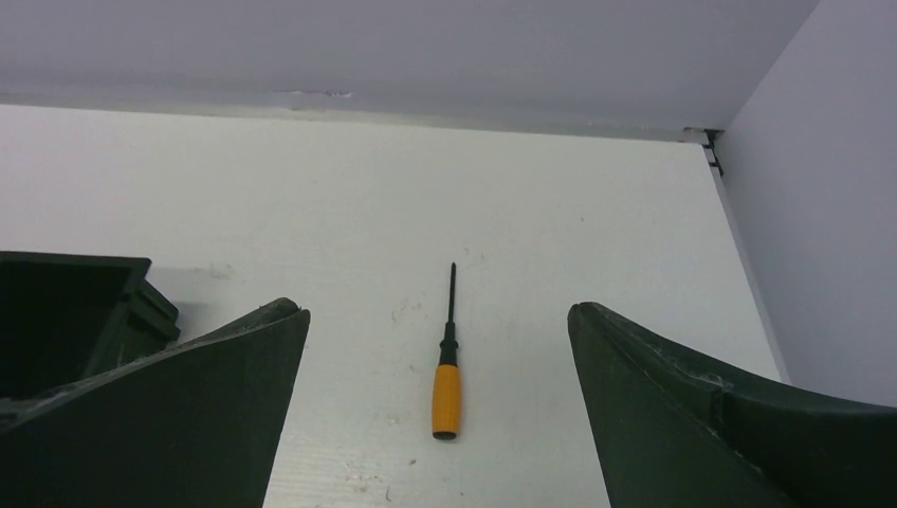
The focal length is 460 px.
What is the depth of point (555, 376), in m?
0.388
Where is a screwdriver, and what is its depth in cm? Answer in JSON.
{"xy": [446, 385], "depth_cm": 36.2}
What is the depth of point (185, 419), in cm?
8.3
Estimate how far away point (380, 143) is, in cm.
52.5
